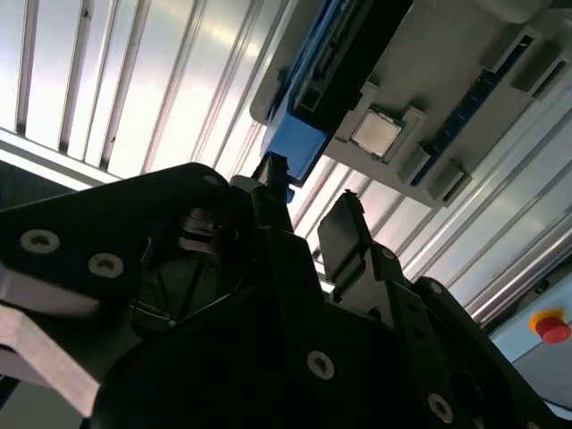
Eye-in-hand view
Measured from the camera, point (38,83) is 31.2 cm away.
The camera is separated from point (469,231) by 37.6 cm.
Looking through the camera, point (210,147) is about 33.9 cm away.
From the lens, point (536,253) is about 38.7 cm away.
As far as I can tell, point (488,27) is 26.7 cm from the camera.
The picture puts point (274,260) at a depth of 8.4 cm.
